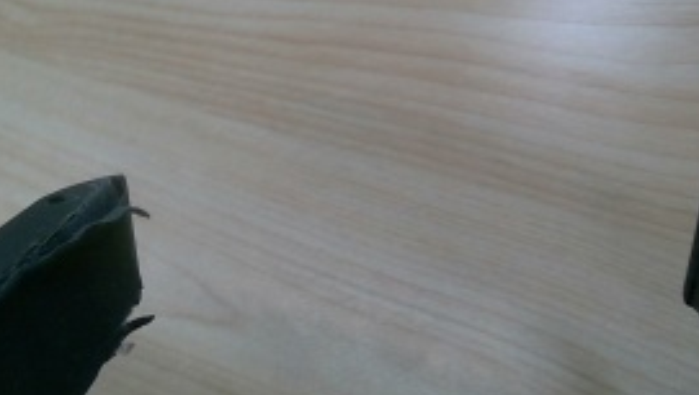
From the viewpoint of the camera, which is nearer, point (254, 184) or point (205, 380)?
point (205, 380)

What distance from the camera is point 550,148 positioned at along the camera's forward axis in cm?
14.1

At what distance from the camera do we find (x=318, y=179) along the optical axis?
5.45 inches

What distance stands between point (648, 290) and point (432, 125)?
0.064 metres

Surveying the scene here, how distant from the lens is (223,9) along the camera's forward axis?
0.567 ft

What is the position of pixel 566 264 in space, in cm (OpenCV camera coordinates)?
(4.8, 1.5, 12.4)

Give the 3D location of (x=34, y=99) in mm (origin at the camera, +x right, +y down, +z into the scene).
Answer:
(-87, -27, 156)

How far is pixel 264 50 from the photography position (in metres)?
0.163

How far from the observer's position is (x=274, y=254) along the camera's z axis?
0.421 ft

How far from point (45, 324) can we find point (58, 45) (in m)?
0.126

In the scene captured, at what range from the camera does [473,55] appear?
0.523 ft

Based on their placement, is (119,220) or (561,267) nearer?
(119,220)

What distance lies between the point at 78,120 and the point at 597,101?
0.459 feet

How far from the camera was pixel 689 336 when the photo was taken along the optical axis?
0.115 m

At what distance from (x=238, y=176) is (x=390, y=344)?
2.18 inches

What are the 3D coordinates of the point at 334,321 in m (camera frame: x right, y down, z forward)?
(-0.003, 0.026, 0.119)

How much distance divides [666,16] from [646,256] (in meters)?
0.086

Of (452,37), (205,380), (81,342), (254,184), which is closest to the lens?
(81,342)

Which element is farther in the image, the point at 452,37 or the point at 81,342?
the point at 452,37

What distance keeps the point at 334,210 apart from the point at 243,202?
0.022m

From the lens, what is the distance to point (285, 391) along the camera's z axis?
0.369ft

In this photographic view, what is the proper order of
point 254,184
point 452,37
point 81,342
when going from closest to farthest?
1. point 81,342
2. point 254,184
3. point 452,37

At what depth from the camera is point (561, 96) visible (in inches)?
5.91
